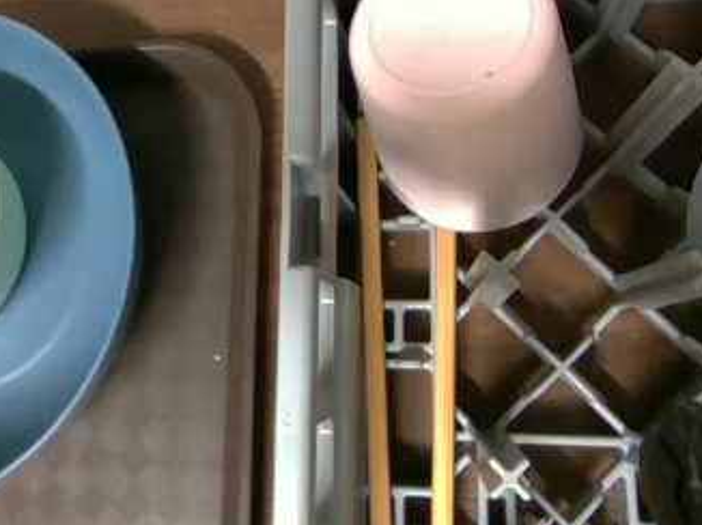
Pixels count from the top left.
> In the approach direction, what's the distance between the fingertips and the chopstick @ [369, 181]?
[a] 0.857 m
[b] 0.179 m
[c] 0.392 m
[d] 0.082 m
[b]
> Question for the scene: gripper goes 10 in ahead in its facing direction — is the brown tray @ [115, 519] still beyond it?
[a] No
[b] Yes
[a]
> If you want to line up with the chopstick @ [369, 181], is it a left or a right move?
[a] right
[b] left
[a]
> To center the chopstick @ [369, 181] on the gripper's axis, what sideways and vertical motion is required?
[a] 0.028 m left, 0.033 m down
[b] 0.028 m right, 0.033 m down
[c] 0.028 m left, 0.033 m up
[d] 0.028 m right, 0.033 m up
[b]
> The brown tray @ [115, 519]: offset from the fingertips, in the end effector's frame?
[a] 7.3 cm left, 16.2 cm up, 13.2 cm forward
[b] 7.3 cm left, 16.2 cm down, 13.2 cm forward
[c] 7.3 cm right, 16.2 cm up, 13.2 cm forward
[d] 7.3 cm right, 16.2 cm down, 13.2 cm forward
[b]
